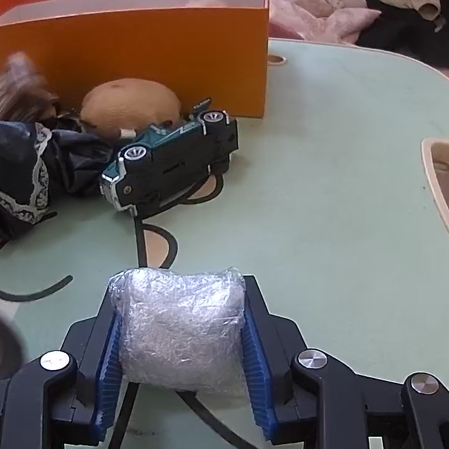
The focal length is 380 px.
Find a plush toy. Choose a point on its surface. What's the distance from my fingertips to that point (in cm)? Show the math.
Where the fingertips would meet: at (181, 293), depth: about 12.9 cm
Plush toy: at (122, 107), depth: about 19.2 cm
Forward = object depth - fingertip depth = 19.2 - 12.9 = 6.3 cm
Right of the fingertips: about -3.0 cm
Down from the fingertips: about -7.9 cm
Total distance = sqrt(forward^2 + right^2 + down^2) = sqrt(6.3^2 + (-3.0)^2 + (-7.9)^2) = 10.5 cm
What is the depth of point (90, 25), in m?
0.201
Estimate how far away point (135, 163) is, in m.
0.163
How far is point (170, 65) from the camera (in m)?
0.210
